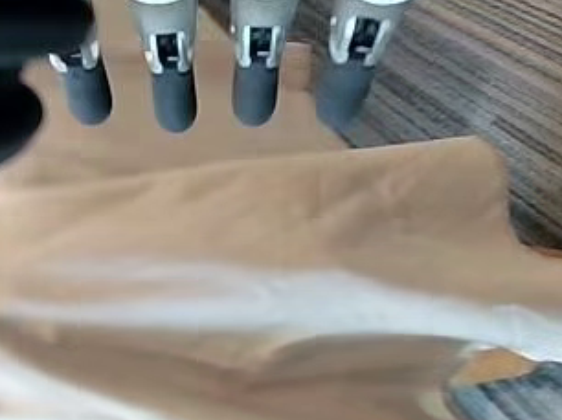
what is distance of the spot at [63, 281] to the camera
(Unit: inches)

The depth of the spot at [63, 281] is 10.7in.

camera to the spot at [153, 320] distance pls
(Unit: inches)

The z-distance from the camera to the spot at [153, 320] is 11.5in.

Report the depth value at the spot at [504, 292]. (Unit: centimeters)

The spot at [504, 292] sits 39.2cm from the camera.

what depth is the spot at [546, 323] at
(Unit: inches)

From the lens, the spot at [546, 323] is about 16.3in away.

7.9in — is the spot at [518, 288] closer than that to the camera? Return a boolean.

False

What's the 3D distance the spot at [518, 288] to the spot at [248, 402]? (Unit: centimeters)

The direct distance between the spot at [518, 288] and the spot at [248, 402] works out to 18.7cm.

